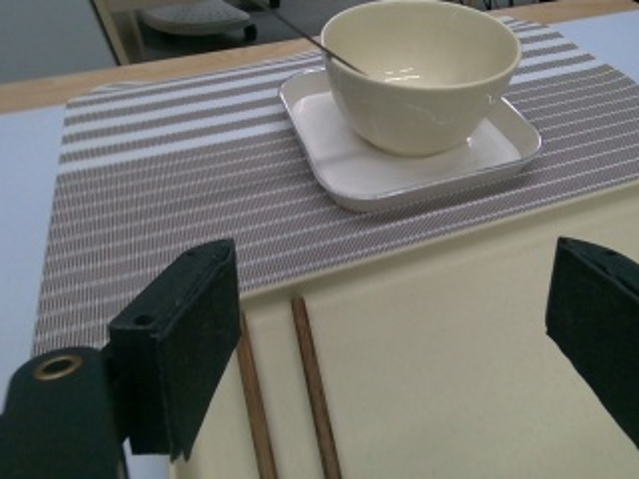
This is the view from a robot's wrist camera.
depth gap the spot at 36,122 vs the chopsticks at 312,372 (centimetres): 14.9
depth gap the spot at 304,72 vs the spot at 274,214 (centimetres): 7.5
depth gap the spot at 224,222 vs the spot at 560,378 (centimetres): 7.7
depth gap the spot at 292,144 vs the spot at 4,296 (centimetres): 7.3
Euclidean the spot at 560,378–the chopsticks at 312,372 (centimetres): 10.9
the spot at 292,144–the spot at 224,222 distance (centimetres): 8.2
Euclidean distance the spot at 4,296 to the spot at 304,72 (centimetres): 24.1
